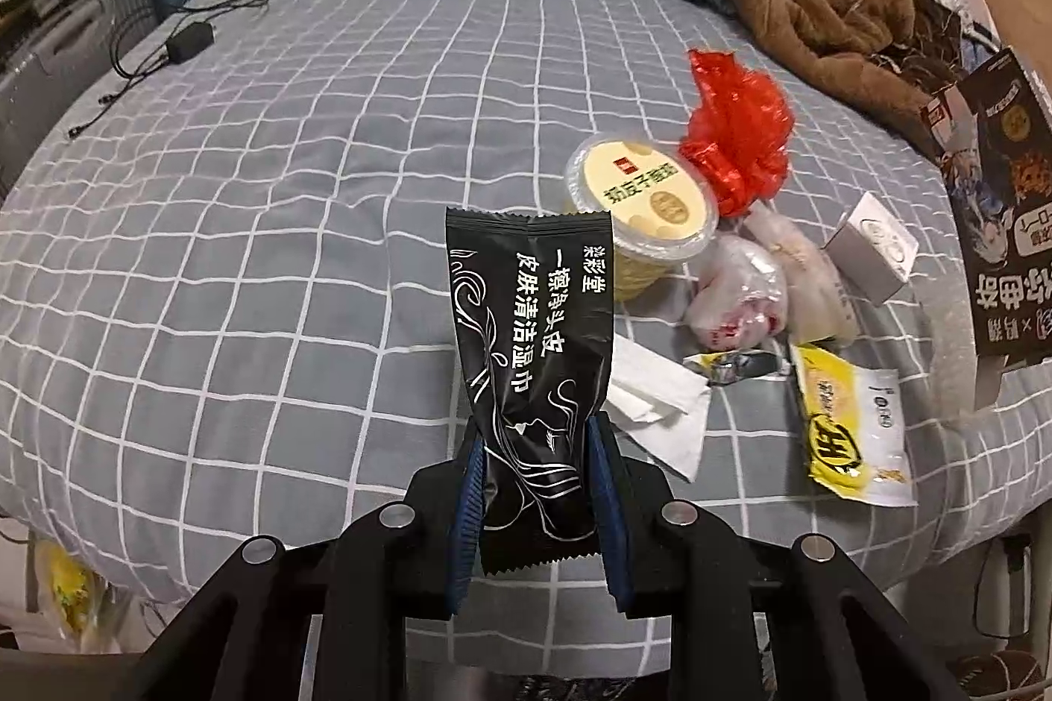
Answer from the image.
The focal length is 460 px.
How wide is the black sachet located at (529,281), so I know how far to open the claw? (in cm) 3.8 centimetres
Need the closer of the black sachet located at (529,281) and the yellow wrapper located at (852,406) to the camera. the black sachet
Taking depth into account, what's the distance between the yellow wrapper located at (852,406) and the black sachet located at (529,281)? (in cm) 22.1 centimetres
